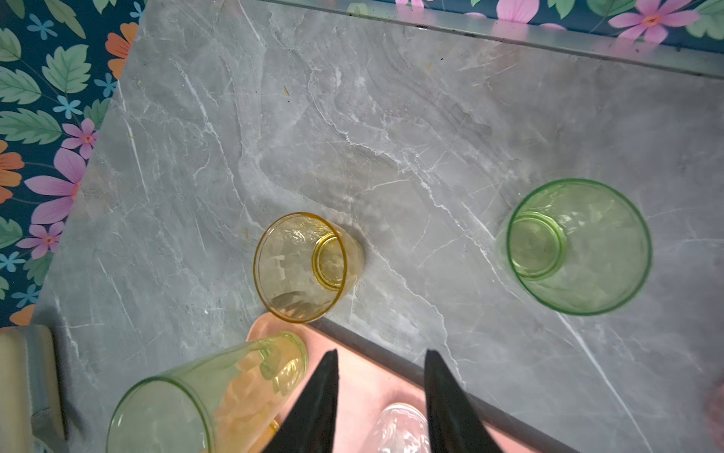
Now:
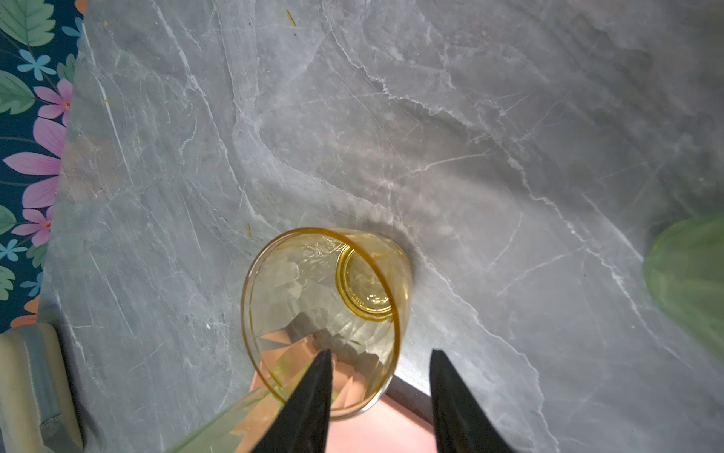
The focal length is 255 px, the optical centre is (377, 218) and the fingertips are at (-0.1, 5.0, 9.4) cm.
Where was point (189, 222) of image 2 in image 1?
[196, 229]
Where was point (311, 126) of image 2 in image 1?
[297, 160]
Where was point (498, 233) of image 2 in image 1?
[417, 228]
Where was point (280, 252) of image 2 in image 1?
[277, 239]
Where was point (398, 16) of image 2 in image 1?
[356, 96]
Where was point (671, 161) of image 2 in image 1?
[505, 184]
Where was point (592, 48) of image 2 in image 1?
[462, 122]
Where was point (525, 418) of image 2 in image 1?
[437, 349]
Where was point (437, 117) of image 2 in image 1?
[380, 157]
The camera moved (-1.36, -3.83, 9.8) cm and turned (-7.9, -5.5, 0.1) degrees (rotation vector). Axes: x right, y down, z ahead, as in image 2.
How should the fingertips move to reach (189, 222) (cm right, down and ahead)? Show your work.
Same point in image 1: (196, 229)
Lens distortion: small
Corrected for the turn = (196, 229) rotated by (7.9, 5.5, -0.1) degrees = (230, 194)
Parallax in x = 230 - 189 = 41 px
Pixels from centre = 230 - 377 = -147 px
Depth = (focal length × move right - pixels from centre × move ahead) / parallax = (255 × (-1.36) - (-147) × 9.8) / 41 = (-346.8 - (-1440.6)) / 41 = 1093.8 / 41 = 26.7 cm
Right of the camera ≈ -20.0 cm
Down from the camera ≈ 0.4 cm
Offset = (right, down, depth) - fingertips = (-20.0, 0.4, 26.7) - (-0.1, 5.0, 9.4) = (-19.9, -4.6, 17.3) cm
Between the fingers? no
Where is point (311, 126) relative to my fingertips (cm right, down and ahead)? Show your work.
Same point in image 1: (297, 160)
Lens distortion: small
Corrected for the turn = (297, 160) rotated by (7.9, 5.5, -0.1) degrees = (320, 124)
Parallax in x = 320 - 311 = 9 px, too small to triangulate
Depth by eye ≈ 21.9 cm
Right of the camera ≈ -5.8 cm
Down from the camera ≈ -7.5 cm
Offset = (right, down, depth) - fingertips = (-5.8, -7.5, 21.9) - (-0.1, 5.0, 9.4) = (-5.7, -12.5, 12.5) cm
Between the fingers? no
